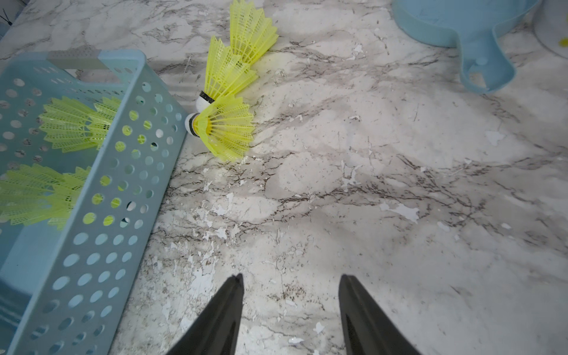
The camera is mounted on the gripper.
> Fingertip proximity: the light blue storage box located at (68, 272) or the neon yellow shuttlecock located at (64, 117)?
The light blue storage box.
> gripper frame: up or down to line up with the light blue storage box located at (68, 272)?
Down.
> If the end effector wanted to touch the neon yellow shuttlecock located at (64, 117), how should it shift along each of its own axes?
25.9 cm left, 4.2 cm up and 17.0 cm forward.
